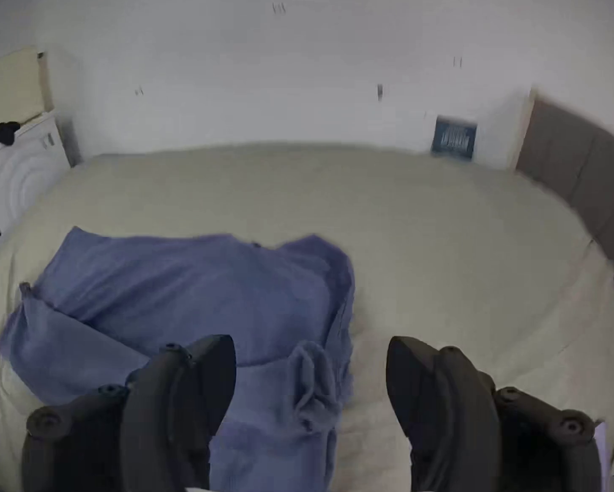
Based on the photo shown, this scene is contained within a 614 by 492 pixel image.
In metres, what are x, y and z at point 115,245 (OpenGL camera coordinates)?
(-0.347, -0.004, -0.348)

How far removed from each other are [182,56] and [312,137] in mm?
610

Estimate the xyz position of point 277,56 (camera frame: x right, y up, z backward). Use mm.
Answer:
(-105, 632, -634)

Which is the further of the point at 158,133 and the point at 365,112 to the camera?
the point at 158,133

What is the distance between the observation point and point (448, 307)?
279 mm

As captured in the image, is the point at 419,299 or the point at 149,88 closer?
the point at 419,299

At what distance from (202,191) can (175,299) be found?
13.05 inches

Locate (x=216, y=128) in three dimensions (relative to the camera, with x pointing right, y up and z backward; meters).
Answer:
(-0.357, 0.453, -0.821)

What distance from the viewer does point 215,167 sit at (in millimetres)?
632

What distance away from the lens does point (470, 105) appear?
63.8 cm

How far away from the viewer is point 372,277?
32.6 centimetres

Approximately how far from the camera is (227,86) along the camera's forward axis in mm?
714

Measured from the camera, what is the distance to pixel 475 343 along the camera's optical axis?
0.771 ft

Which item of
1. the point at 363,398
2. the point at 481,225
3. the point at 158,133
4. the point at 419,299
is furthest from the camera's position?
the point at 158,133

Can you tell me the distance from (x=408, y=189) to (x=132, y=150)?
1.198m

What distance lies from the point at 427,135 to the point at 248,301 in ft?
2.761

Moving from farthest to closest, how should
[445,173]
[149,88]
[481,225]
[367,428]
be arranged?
[149,88], [445,173], [481,225], [367,428]

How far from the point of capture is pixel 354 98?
706 millimetres

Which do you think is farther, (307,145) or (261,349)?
(307,145)

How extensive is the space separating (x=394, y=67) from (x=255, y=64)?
47.1cm

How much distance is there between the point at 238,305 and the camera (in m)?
0.261

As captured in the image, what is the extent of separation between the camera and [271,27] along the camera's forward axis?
0.566 m

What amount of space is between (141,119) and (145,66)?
24.2 centimetres
